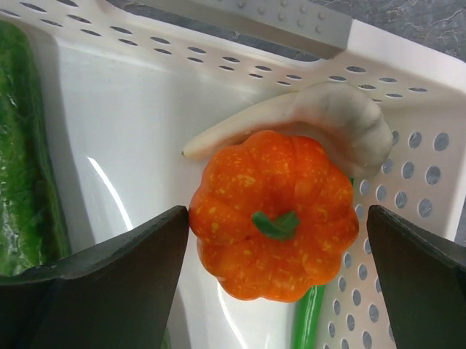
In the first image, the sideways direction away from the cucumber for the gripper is right.
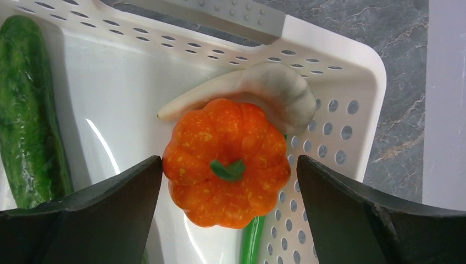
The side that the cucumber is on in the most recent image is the left.
